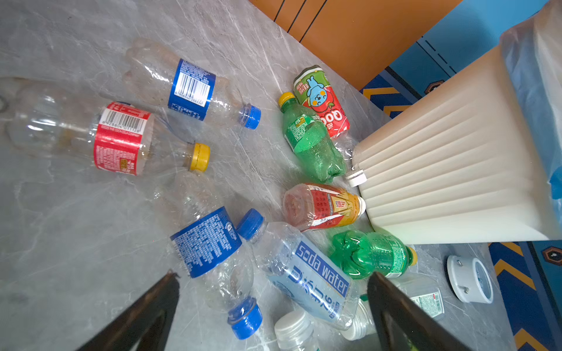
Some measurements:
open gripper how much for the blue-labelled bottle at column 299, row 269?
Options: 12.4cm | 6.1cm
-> 6.1cm
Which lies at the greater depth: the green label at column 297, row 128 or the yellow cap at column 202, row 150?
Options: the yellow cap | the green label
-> the green label
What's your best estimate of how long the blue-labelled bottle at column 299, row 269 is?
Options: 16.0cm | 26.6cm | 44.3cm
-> 16.0cm
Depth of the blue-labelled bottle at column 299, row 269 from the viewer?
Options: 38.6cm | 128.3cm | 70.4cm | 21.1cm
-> 21.1cm
